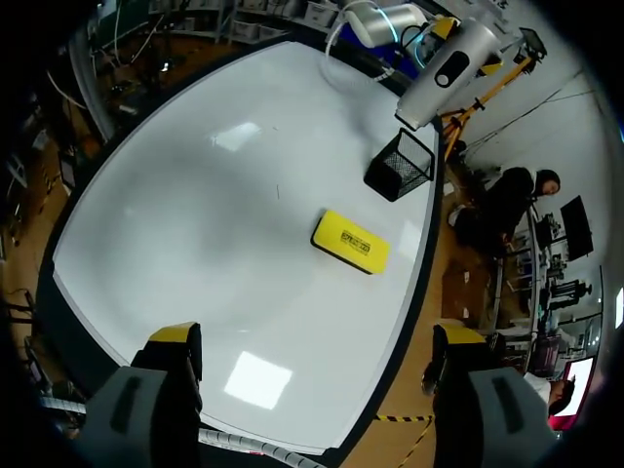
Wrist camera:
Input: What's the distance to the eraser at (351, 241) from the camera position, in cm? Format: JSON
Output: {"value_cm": 27.5}
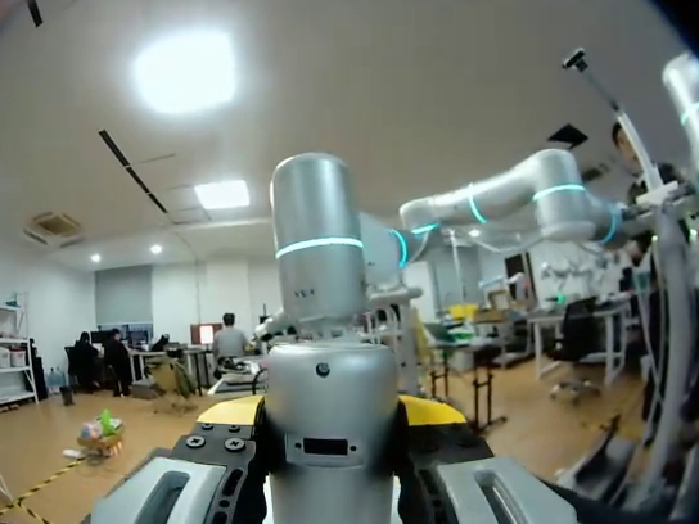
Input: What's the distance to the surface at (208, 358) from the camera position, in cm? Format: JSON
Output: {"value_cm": 400.2}
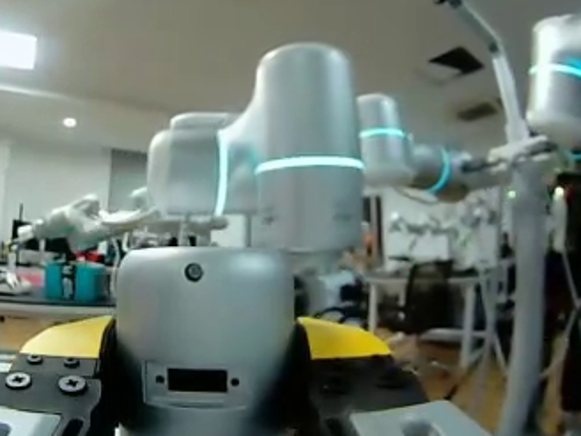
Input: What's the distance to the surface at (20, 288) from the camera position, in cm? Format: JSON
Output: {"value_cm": 130.9}
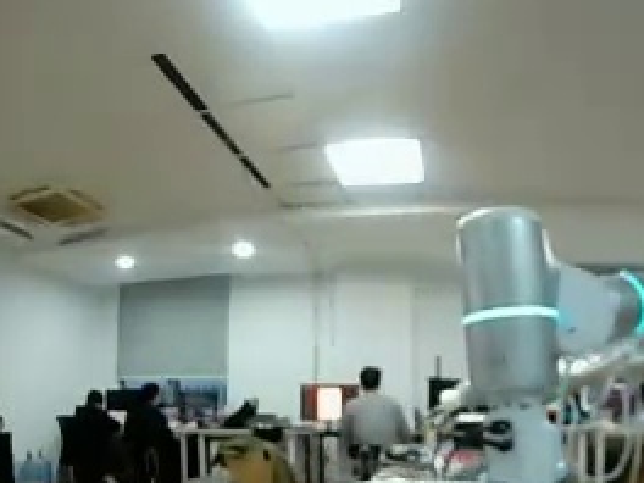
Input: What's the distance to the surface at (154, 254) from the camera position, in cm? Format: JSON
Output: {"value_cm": 511.0}
